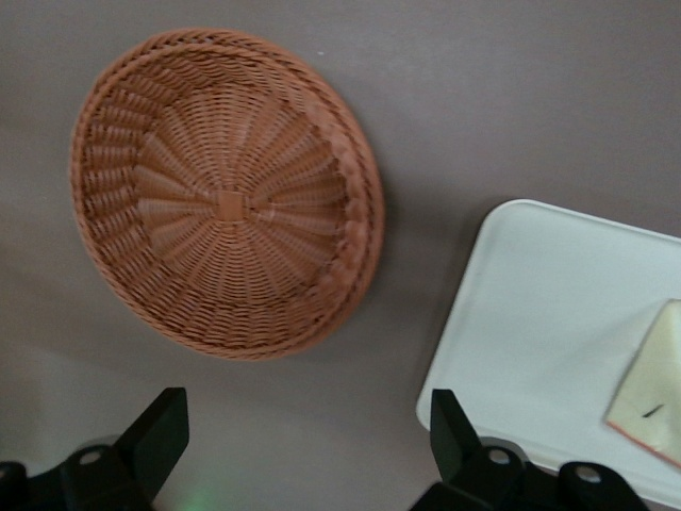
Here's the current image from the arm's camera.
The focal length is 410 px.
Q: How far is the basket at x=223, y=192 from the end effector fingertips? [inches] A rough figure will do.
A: approximately 11 inches
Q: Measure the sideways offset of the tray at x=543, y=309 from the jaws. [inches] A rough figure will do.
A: right 8 inches
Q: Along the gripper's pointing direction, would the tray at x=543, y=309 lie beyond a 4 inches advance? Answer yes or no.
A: yes
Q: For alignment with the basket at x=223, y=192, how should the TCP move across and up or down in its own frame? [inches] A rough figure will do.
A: left 4 inches and up 3 inches
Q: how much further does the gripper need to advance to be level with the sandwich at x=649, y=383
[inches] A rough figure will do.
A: approximately 9 inches
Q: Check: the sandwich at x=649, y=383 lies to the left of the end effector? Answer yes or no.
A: no
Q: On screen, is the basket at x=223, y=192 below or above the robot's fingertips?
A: above
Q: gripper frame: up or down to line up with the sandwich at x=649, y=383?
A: down
